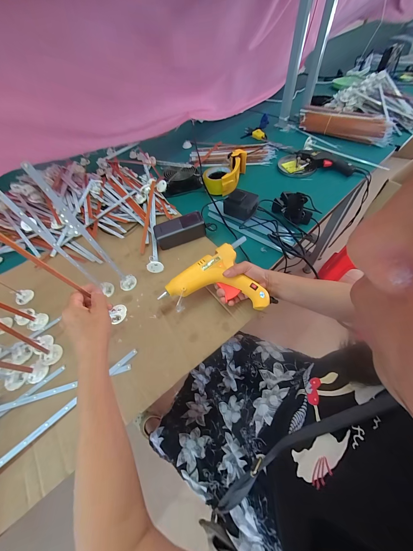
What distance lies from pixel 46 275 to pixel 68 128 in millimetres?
587

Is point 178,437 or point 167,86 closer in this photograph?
point 178,437

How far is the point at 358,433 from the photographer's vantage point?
178mm

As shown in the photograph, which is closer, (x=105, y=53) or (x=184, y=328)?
(x=184, y=328)

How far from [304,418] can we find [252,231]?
0.438 m

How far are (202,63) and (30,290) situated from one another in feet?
3.444

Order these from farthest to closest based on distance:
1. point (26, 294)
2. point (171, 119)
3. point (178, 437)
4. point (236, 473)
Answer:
point (171, 119)
point (178, 437)
point (26, 294)
point (236, 473)

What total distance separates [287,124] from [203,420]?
1.238 m

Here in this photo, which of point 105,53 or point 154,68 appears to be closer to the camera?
point 105,53

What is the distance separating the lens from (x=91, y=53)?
575 mm

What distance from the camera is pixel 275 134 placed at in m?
0.905

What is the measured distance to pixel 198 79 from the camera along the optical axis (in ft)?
2.905

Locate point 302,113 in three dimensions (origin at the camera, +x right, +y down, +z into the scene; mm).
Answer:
(445, -748, 935)

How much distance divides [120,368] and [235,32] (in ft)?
4.087

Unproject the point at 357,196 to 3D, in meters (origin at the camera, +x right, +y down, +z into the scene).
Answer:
(0.573, -0.301, 0.769)

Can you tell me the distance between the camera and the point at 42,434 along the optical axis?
1.101 ft

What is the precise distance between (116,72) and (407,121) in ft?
3.775

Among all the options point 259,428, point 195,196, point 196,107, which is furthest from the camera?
point 196,107

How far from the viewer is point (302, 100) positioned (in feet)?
4.160

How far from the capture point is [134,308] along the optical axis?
17.71 inches

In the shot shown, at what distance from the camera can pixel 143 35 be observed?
579 mm

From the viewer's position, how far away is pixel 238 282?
407 mm

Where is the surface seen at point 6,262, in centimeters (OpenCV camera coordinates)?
(-58.9, -3.8, 59.6)
